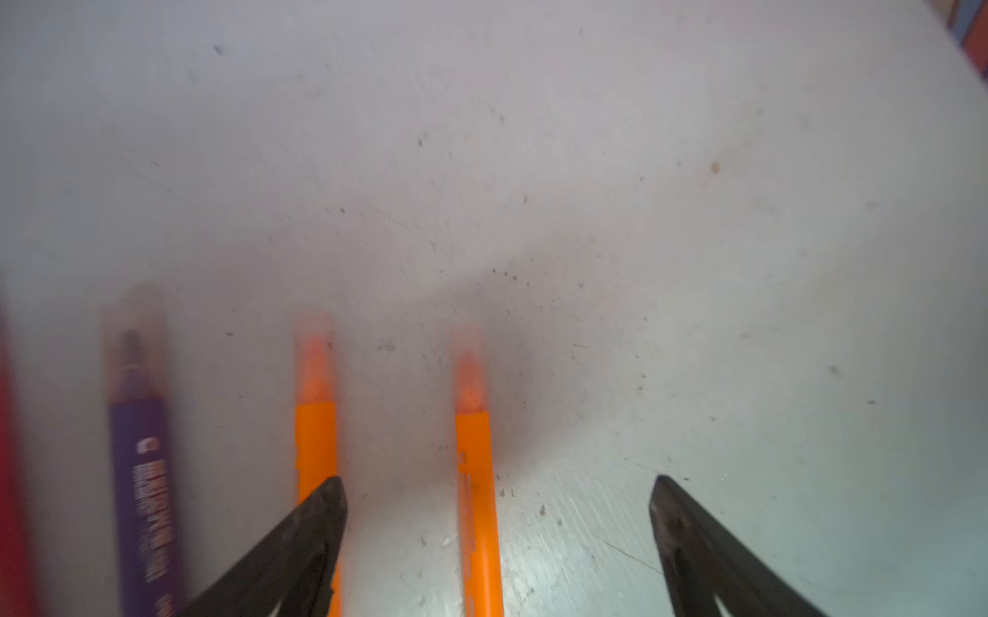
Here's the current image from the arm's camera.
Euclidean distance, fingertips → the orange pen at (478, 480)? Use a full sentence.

The Euclidean distance from the gripper fingertips to the orange pen at (478, 480) is 5.9 cm.

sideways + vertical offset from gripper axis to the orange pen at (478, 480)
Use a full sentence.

The in-plane displacement from the gripper axis to the orange pen at (478, 480) amounts to 0.8 cm left and 4.4 cm down.

